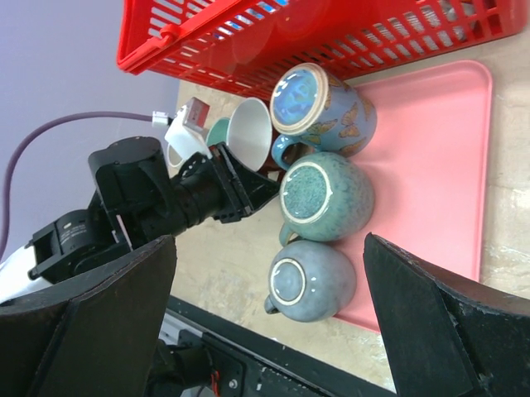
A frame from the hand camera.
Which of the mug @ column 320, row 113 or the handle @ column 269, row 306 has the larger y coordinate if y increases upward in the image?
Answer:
The mug
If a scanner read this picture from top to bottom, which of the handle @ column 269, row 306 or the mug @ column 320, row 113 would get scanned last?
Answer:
The handle
